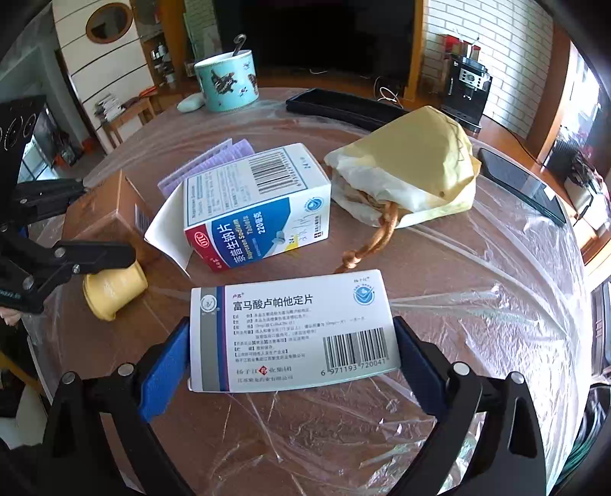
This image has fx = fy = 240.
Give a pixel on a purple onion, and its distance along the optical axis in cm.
not found
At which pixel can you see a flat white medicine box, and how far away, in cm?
x=293, y=328, 9.8 centimeters
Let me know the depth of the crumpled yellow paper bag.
11.9 centimeters
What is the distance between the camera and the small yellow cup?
10.9 centimeters
